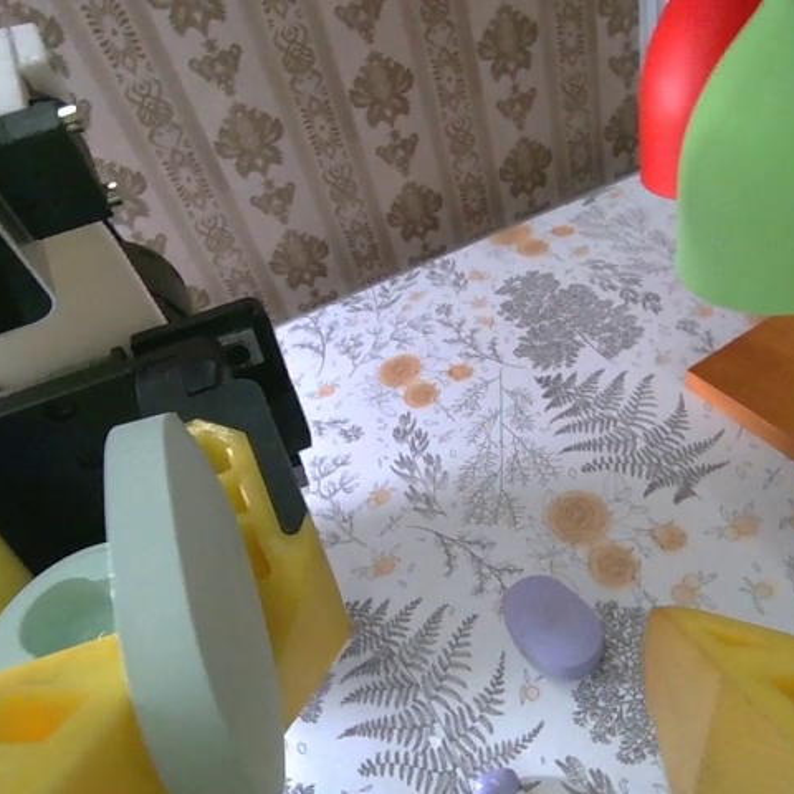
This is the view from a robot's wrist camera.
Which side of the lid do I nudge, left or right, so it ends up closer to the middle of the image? left
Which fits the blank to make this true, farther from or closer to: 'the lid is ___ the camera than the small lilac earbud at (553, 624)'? closer to
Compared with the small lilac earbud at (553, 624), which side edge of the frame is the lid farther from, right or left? right
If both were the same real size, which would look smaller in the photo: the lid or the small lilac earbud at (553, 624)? the small lilac earbud
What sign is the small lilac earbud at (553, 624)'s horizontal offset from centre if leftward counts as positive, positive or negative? negative
